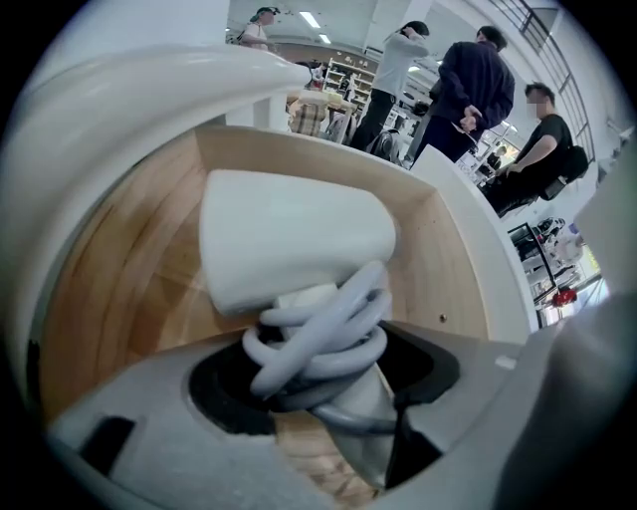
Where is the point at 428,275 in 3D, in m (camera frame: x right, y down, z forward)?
(0.103, 0.020, 0.126)

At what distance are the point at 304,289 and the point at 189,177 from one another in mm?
163

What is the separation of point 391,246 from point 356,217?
3.3 cm

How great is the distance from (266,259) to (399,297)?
5.31 inches

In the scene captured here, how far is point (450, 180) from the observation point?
0.117 metres

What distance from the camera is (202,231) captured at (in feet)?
0.199

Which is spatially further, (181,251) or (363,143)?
(363,143)

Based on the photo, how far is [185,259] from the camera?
10.8 centimetres

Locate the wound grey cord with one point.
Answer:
(324, 340)

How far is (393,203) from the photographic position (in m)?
0.149

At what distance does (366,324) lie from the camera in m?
0.076

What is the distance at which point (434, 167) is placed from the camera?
140mm

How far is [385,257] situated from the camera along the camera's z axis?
0.329ft

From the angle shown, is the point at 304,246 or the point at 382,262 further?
the point at 382,262

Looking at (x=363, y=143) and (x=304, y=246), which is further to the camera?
(x=363, y=143)

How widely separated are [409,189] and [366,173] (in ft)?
0.159

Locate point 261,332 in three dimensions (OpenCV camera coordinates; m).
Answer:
(-0.039, 0.051, 0.088)

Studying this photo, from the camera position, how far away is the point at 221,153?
0.395 feet
